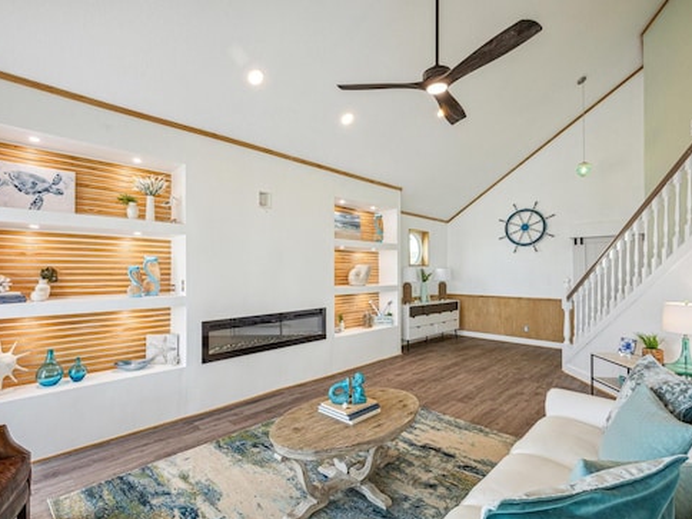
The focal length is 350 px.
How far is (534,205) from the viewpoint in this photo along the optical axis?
6.88m

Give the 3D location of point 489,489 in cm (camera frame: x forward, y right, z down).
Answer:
(165, 65, 106)

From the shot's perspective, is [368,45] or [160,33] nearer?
[160,33]

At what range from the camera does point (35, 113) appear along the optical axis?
251 centimetres

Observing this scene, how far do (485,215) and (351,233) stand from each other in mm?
3537

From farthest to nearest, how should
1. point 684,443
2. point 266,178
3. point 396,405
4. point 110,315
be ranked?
1. point 266,178
2. point 110,315
3. point 396,405
4. point 684,443

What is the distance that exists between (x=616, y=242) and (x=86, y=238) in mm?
5828

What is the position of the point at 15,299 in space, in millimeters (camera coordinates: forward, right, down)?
(2483, -2523, 305)

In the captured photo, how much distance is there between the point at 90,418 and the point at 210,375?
1043mm

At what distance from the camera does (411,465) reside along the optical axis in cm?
258

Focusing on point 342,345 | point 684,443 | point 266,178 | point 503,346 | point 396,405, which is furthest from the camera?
point 503,346

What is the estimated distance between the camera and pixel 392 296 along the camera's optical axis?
5981 mm

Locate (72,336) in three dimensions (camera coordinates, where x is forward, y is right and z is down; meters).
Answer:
(2.93, -2.44, 0.69)

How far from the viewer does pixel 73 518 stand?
76.3 inches

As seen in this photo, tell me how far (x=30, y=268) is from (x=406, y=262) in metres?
5.76

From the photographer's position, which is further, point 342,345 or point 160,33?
point 342,345

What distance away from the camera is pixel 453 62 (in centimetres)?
386

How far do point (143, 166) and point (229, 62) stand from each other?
1349 millimetres

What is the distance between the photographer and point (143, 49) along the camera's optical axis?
2.54 metres

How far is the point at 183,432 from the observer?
3028mm

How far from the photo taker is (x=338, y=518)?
203 centimetres

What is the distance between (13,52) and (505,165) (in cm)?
696

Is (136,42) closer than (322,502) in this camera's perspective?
No
